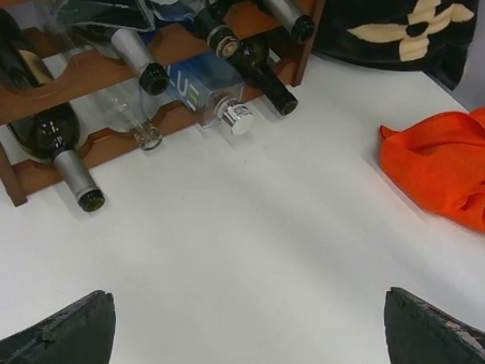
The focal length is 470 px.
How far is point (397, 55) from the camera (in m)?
0.689
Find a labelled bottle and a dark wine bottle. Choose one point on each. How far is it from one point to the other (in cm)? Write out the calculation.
Labelled bottle: pixel (207, 84), depth ≈ 54.4 cm
Dark wine bottle: pixel (289, 14), depth ≈ 52.9 cm
Gap in the image plane ≈ 12.1 cm
Depth gap = 54.4 − 52.9 = 1.5 cm
Distance = √(gap in the image plane² + depth gap²) = √(12.1² + 1.5²) = 12.2 cm
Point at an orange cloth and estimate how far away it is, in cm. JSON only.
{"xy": [479, 170], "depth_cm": 56.8}
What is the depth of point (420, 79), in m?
0.739
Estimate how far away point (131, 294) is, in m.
0.491
